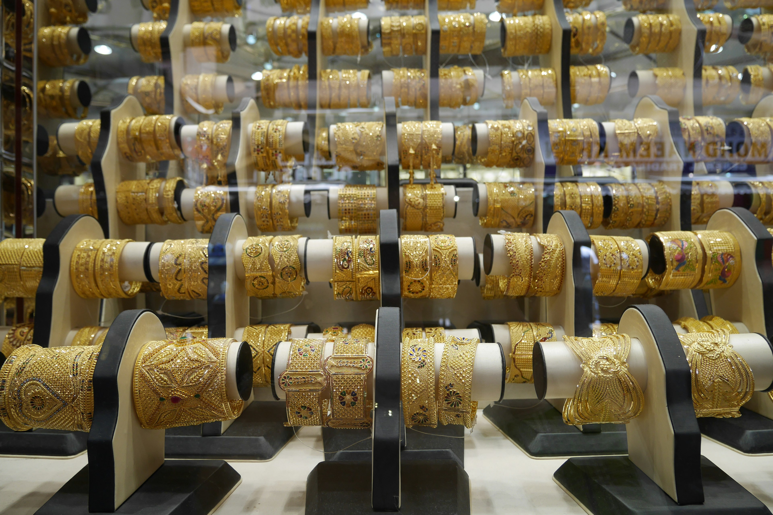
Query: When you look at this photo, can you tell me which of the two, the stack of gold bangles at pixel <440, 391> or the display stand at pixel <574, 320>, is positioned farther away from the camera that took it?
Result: the display stand
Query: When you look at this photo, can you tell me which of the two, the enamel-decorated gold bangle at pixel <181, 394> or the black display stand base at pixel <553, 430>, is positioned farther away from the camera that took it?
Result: the black display stand base
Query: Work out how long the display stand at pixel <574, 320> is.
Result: 21.2 cm
